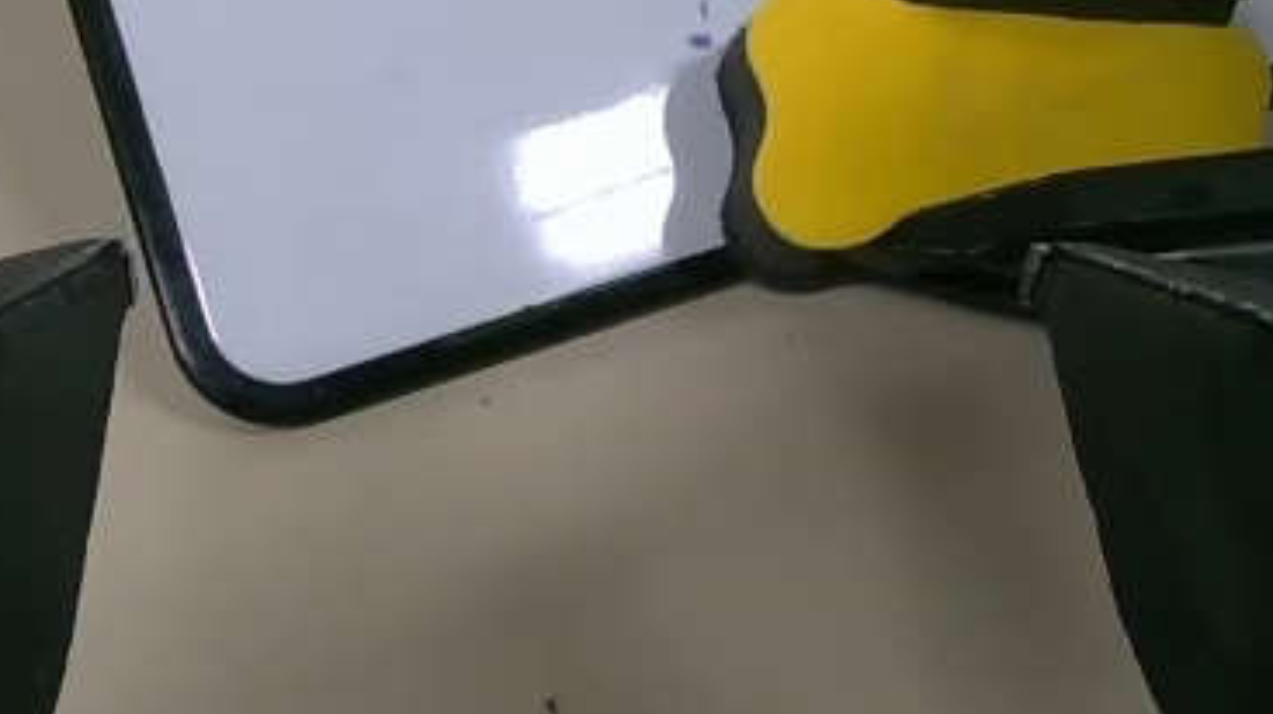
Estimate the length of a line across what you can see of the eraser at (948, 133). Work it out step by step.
Actual size ≈ 6.7 cm
Endpoints: (733, 133), (1264, 133)
Apparent size = 1264 - 733 = 531 px
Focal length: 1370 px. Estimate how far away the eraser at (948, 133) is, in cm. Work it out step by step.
Depth = focal length × actual size / apparent size = 1370 × 6.7 / 531 = 17.3 cm
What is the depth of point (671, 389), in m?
0.172
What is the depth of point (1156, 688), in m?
0.087
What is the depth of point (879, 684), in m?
0.138
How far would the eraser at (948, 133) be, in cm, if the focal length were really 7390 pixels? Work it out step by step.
Depth = focal length × actual size / apparent size = 7390 × 6.7 / 531 = 93.2 cm
